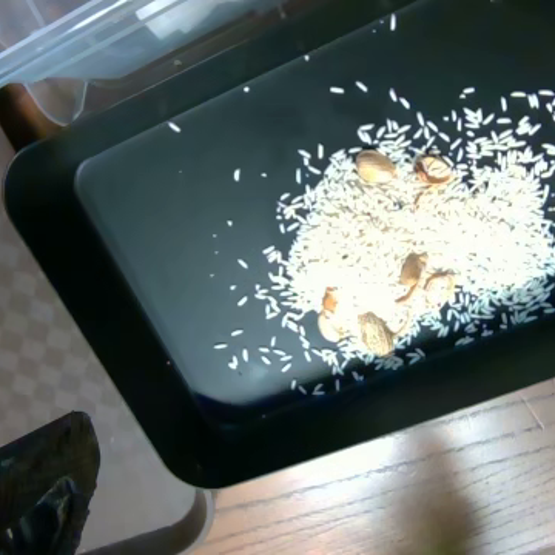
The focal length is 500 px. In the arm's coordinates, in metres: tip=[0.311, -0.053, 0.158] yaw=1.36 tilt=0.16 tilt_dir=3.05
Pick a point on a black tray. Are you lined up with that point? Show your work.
Black tray: pixel (114, 216)
Spot straight below the gripper: (345, 256)
Error right in the picture ≈ -0.118 m
Error up in the picture ≈ 0.019 m
Picture right, in the arm's axes = (cos(yaw), sin(yaw)) = (cos(1.36), sin(1.36)) = (0.209, 0.978)
Picture up, in the arm's axes = (-sin(yaw), cos(yaw)) = (-0.978, 0.209)
Move = error right × picture right + error up × picture up = -0.118 × (0.209, 0.978) + 0.019 × (-0.978, 0.209) = (-0.043, -0.111) m
Target = tip + move = (0.311, -0.053) + (-0.043, -0.111) = (0.268, -0.164) m
Length of the move = √((-0.043)² + (-0.111)²) = 0.119 m
Lined up (within 0.02 m)? 0.119 ≥ 0.02, so no
